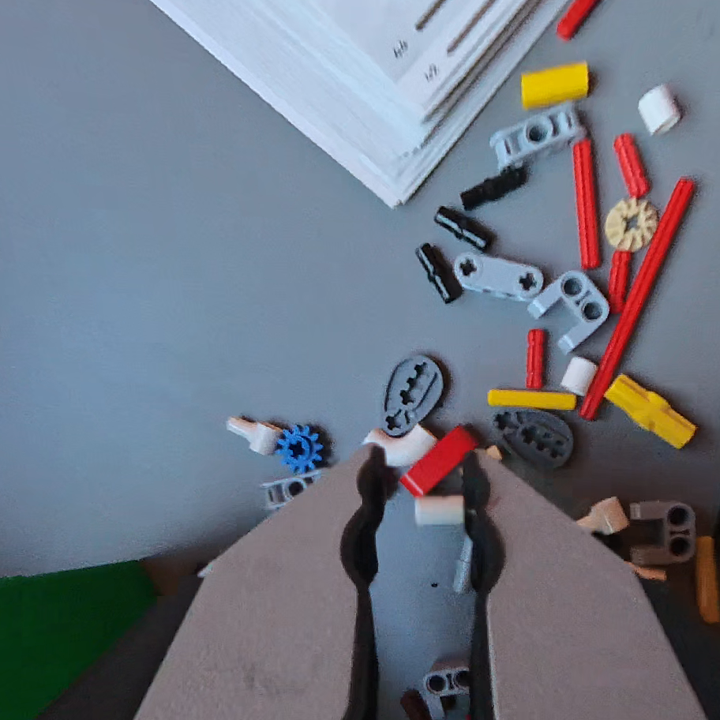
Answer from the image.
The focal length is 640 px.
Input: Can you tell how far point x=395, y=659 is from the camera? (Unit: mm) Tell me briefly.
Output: 173 mm, roughly.
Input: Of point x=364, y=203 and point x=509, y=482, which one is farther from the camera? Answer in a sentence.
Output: That would be point x=364, y=203.
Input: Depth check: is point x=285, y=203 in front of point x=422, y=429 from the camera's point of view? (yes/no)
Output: No
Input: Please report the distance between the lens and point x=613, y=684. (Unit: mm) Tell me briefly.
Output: Depth: 68 mm.
